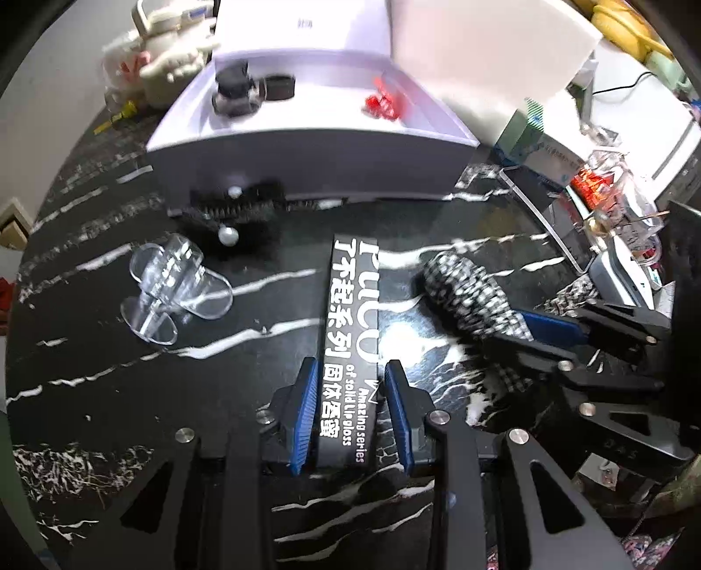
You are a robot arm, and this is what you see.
Input: hey which is further back, the surface at (x=152, y=340) or the surface at (x=261, y=443)
Output: surface at (x=152, y=340)
Input: How much more distant than the surface at (x=362, y=387) is the surface at (x=298, y=115), in m? Leave out the unit.
Output: 0.117
Input: Which one is deeper in the image, the surface at (x=406, y=456) or the surface at (x=511, y=319)?
Output: surface at (x=511, y=319)
Input: Distance of the surface at (x=511, y=319) relative to the surface at (x=298, y=115), in m? Leave out the unit.
Output: 0.263
Input: How far is the surface at (x=406, y=456) away from the surface at (x=285, y=426), in m? Leave out the unit.
Output: 0.038
Input: How far from the camera would you say the surface at (x=285, y=426) is, in m? Leave out the unit.
Output: 0.075
Input: Using depth, how far is the surface at (x=152, y=340) from the surface at (x=362, y=387), in m? Leave out the unit.
Output: 0.113
